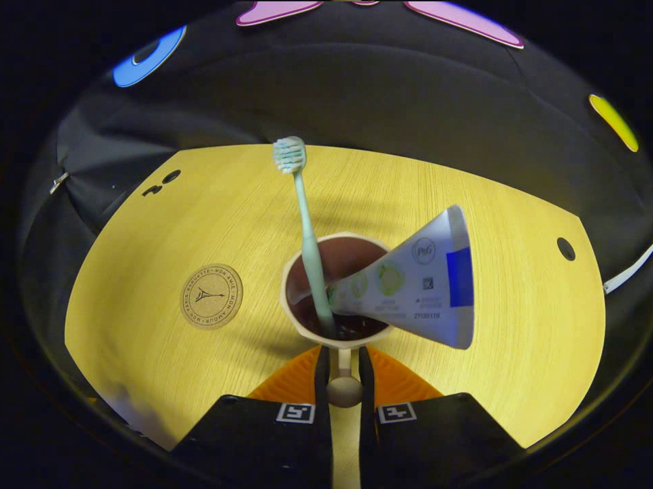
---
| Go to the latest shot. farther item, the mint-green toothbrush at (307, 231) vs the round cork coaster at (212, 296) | round cork coaster |
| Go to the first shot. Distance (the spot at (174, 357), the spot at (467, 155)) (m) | 0.527 |
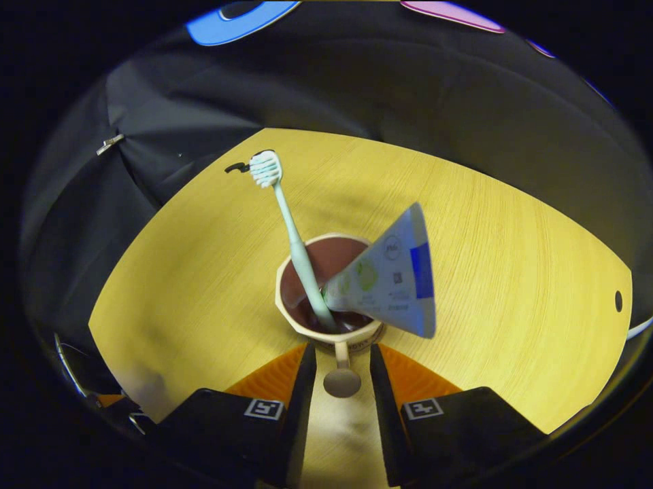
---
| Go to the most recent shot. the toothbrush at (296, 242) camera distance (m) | 0.138 |
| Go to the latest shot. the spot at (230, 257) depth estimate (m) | 0.278 |
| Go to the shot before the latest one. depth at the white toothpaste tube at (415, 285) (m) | 0.068 |
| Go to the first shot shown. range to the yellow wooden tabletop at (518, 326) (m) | 0.157 |
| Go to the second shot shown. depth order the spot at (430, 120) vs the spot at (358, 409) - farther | spot at (430, 120) |
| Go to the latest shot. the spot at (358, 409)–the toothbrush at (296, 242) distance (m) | 0.181 |
